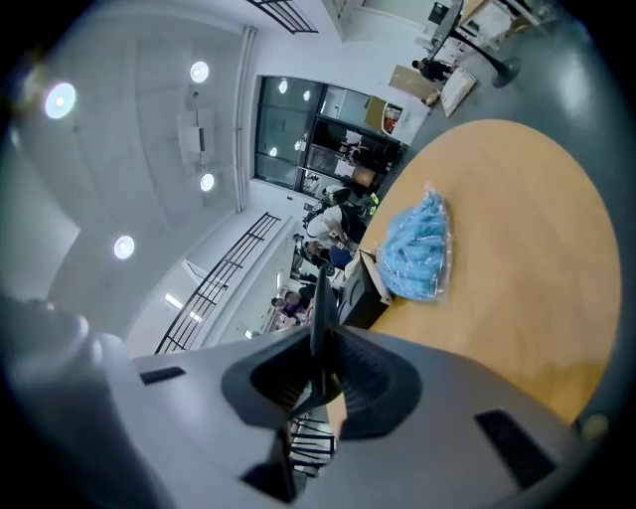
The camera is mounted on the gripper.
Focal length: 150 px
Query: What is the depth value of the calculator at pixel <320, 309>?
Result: Estimated at 98 mm.
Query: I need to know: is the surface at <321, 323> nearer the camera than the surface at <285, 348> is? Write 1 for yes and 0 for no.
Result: 0
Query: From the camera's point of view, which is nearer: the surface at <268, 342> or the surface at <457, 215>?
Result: The surface at <268, 342>, it seems.
